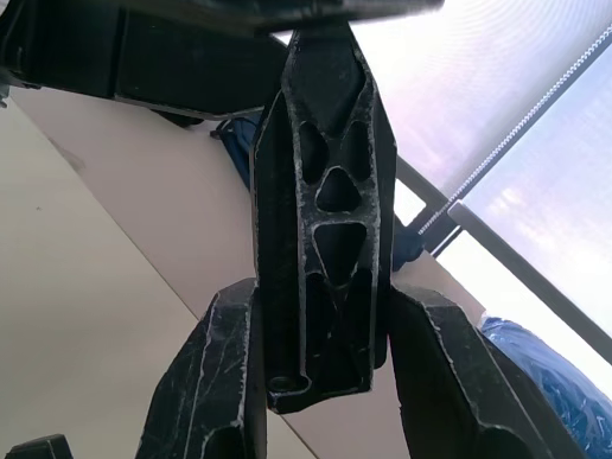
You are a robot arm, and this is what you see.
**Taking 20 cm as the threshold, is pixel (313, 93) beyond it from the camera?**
No.

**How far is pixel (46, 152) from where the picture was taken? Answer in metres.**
0.366

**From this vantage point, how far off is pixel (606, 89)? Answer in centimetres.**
68.9

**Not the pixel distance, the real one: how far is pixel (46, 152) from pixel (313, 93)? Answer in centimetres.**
35.2

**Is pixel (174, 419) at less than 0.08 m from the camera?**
Yes.

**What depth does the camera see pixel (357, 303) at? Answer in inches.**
3.5

